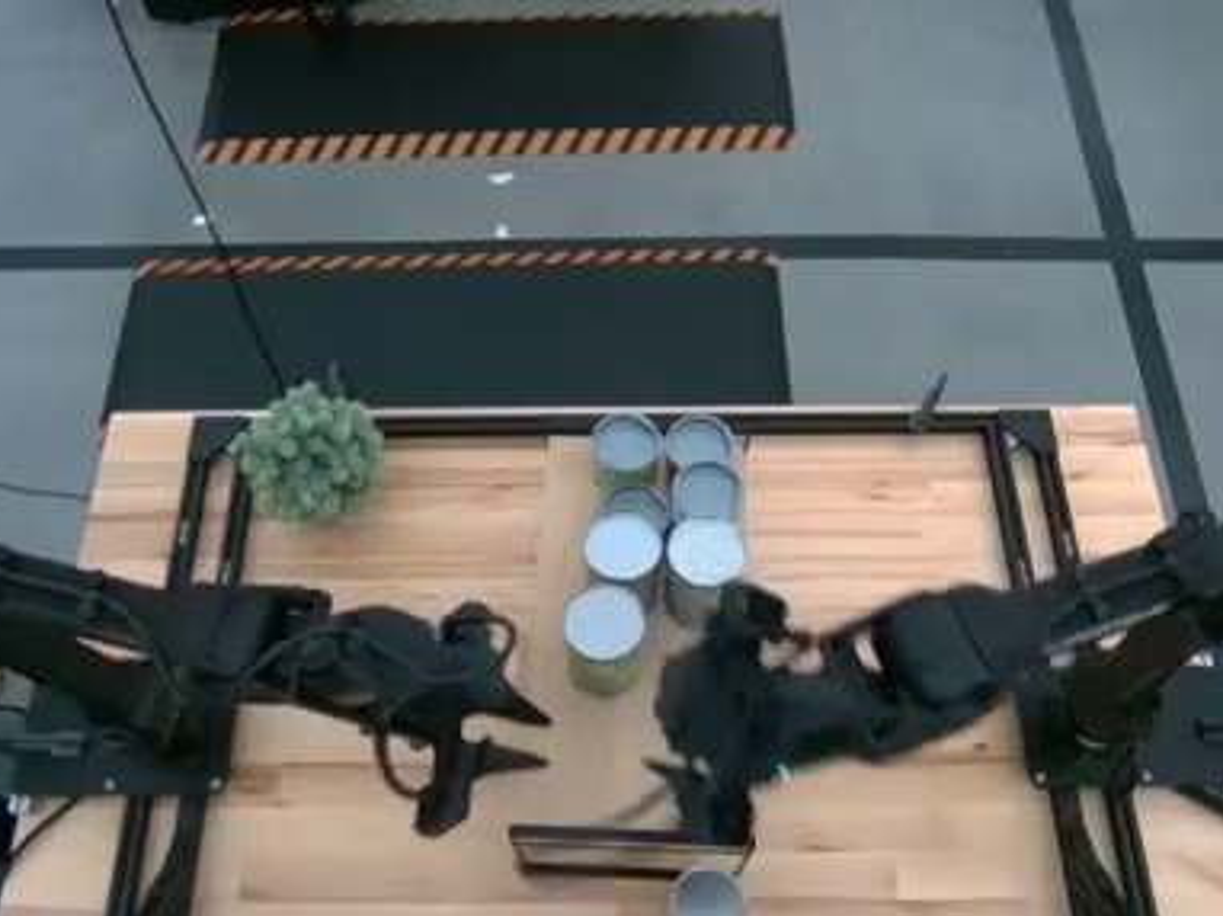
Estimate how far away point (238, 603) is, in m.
0.693
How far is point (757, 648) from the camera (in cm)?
71.4
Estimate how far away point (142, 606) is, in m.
0.683
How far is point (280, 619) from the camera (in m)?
0.707
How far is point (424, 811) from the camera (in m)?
0.723
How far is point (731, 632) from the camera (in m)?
0.710
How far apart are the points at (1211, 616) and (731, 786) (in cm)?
32.1
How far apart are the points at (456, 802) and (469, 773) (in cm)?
2.5
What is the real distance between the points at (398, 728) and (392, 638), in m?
0.109
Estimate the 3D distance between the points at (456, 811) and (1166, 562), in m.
0.484
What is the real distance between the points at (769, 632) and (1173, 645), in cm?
30.2
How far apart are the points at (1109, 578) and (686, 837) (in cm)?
30.5
